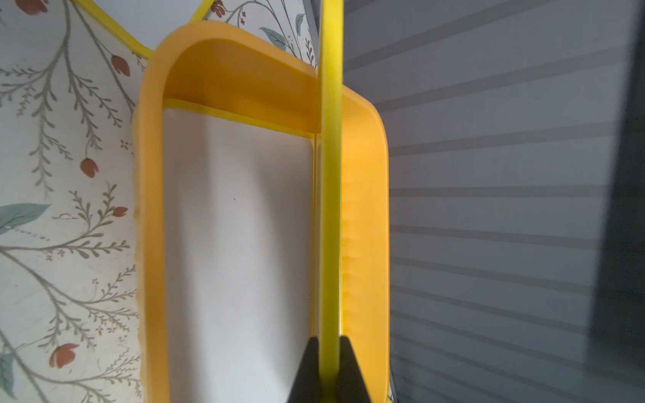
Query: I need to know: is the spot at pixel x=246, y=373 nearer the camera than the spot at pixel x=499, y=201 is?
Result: Yep.
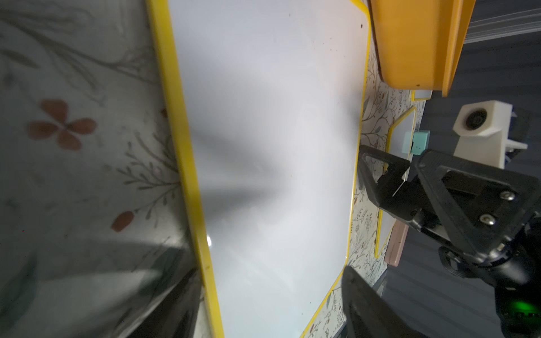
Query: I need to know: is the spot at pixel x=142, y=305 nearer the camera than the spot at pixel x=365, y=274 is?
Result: Yep.
